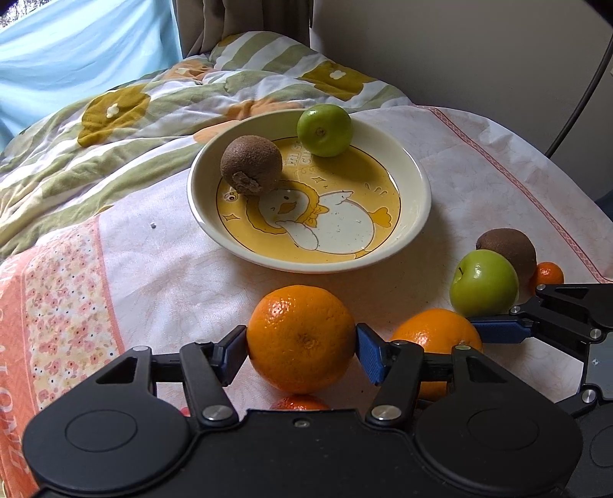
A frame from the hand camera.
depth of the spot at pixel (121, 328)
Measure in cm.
roughly 18.1 cm

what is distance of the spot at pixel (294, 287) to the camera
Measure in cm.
roughly 15.2 cm

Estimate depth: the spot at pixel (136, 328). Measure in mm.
roughly 182 mm

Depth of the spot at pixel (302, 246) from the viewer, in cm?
roughly 21.6 cm

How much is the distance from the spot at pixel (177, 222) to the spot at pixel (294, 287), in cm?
roughly 14.3 cm

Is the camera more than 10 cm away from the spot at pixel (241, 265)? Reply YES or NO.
YES

